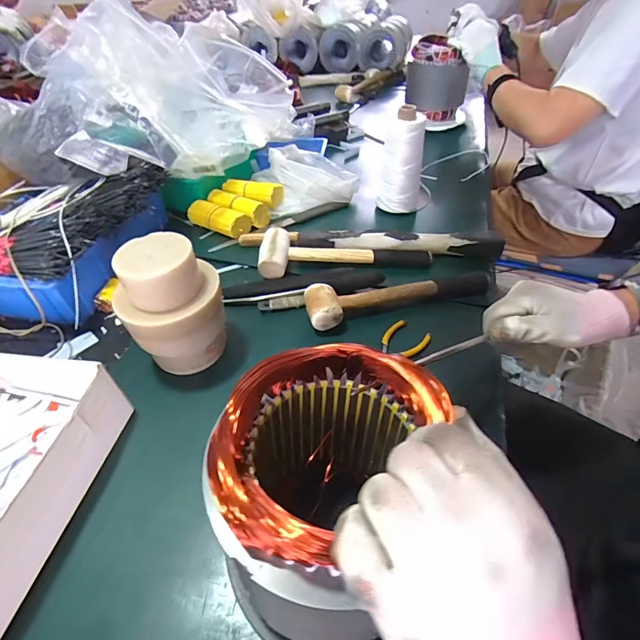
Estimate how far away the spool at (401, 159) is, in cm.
68.5
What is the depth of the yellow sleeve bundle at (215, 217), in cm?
68.0
